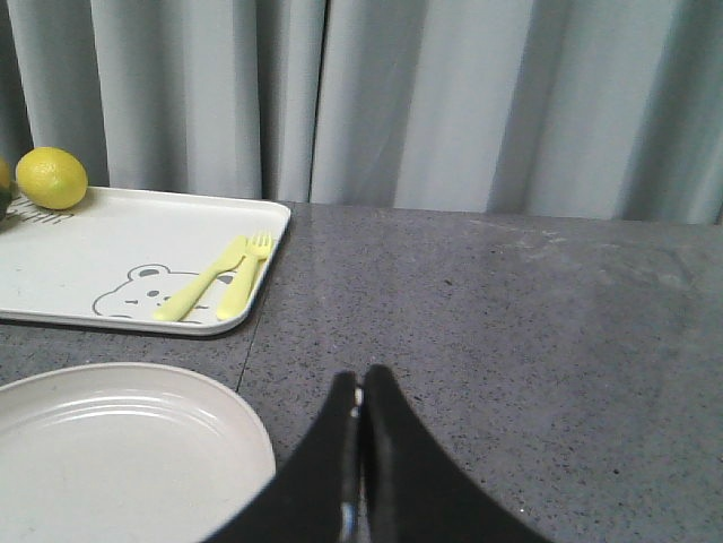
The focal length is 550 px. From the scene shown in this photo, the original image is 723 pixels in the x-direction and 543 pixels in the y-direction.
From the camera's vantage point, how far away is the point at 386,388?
0.102m

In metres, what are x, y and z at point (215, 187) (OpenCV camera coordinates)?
(-0.182, -0.090, 0.710)

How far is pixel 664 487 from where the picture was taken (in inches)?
12.95

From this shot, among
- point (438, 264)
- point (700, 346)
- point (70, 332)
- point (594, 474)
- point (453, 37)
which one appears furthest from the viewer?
point (453, 37)

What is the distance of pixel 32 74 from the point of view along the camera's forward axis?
65.3 centimetres

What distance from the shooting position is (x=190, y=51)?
64.3 cm

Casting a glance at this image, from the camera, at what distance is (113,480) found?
12.05 inches

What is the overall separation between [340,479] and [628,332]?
18.46 inches

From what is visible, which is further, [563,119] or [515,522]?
[563,119]

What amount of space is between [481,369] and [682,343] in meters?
0.186

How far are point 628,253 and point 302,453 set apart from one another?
2.054ft

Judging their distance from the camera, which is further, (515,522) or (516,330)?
(516,330)

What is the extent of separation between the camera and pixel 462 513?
0.215ft

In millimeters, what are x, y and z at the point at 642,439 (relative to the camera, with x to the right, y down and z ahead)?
(184, 117, 364)

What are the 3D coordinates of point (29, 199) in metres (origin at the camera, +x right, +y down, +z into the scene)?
(-0.345, -0.062, 0.591)

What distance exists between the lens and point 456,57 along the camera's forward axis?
25.21 inches

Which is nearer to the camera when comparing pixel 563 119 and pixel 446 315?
pixel 446 315

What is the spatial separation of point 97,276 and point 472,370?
332 mm

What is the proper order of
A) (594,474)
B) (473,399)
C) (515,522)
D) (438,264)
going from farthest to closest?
(438,264)
(473,399)
(594,474)
(515,522)

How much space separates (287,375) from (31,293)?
0.772ft

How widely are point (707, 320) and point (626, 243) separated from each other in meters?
0.162

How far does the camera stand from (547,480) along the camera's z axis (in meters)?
0.328

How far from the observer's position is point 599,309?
0.510 m
